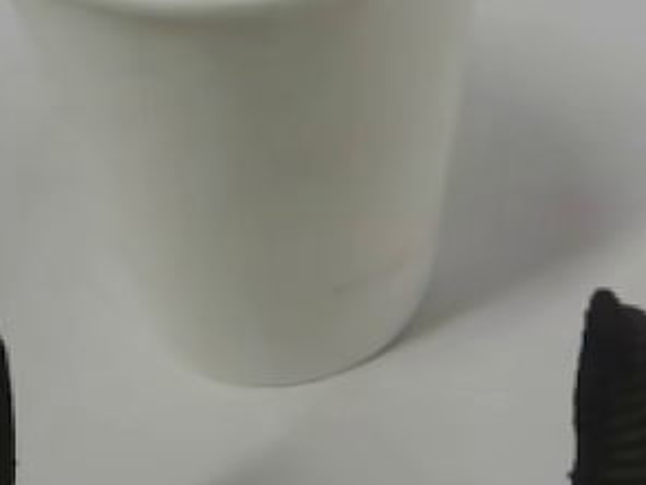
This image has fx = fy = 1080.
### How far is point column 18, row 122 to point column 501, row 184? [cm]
11.0

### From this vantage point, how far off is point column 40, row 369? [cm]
19.5

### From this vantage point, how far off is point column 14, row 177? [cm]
23.1

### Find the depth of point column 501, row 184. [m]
0.211

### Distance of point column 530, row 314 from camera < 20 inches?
Yes

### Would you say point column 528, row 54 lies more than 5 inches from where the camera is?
Yes

